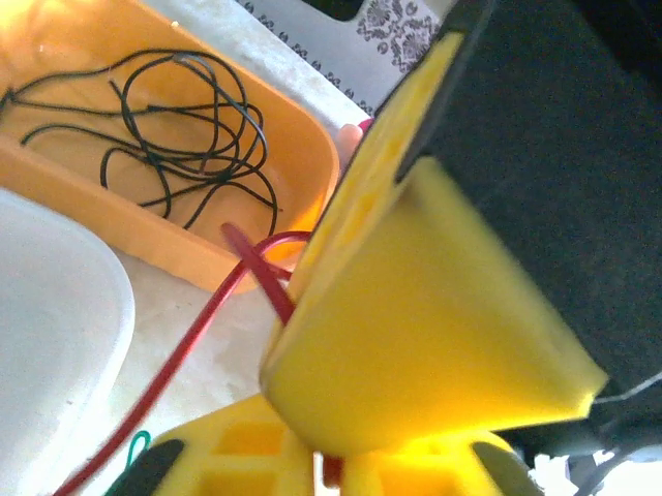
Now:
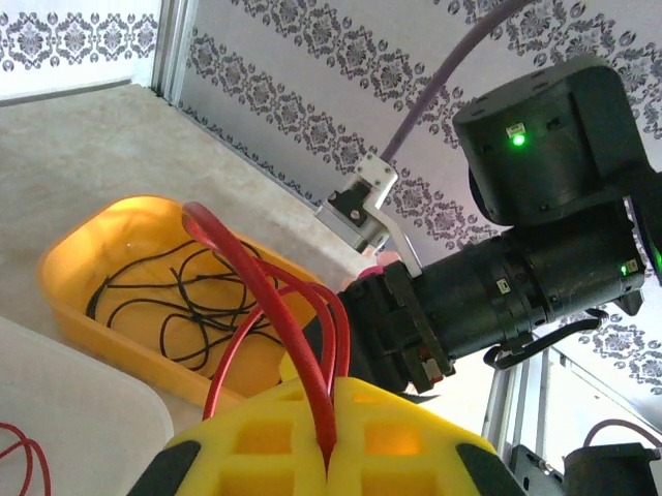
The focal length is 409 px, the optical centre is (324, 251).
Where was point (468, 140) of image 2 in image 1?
moved
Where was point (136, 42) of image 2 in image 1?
out of view
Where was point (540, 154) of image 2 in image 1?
moved
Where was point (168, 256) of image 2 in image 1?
[101, 75]
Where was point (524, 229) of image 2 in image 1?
moved
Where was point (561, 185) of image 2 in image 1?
moved
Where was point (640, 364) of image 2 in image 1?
hidden
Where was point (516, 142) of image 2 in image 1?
moved
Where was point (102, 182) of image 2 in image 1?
out of view
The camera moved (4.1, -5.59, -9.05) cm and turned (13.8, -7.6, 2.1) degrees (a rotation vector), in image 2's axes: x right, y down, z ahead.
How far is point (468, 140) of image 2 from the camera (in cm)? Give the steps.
In image 1: it moved, so can't triangulate
Depth ≈ 19.2 cm
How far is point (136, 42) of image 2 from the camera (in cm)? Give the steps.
In image 1: out of view, so can't triangulate
Depth ≈ 63.6 cm
